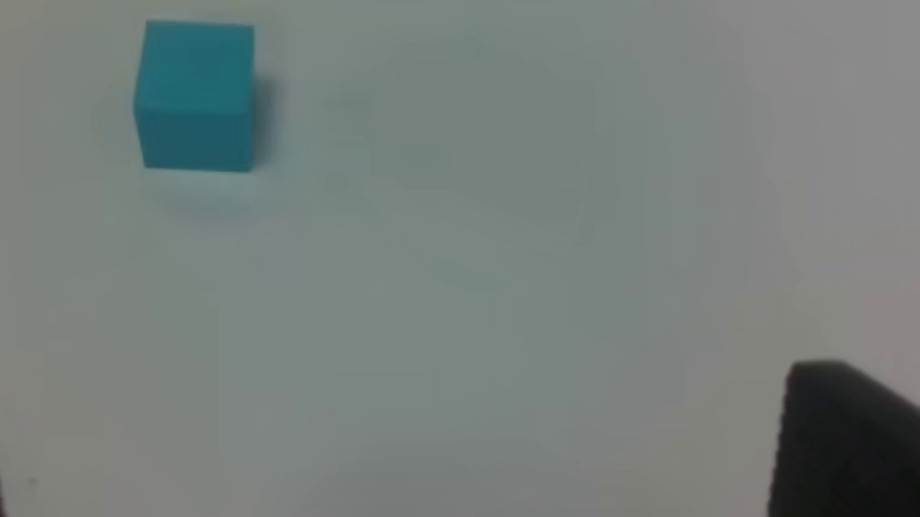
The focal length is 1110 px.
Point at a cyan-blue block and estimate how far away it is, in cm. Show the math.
Pixel: (196, 73)
Edges: (192, 168), (196, 22)
Apparent span = √((196 − 192)² + (168 − 22)²) = 146 px
Actual span ≈ 5.4 cm
Distance from the camera = focal length × actual span / apparent span = 1110 × 5.4 / 146 = 41.1 cm
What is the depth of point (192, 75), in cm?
39.7
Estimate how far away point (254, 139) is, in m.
0.429
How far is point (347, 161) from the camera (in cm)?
42.5
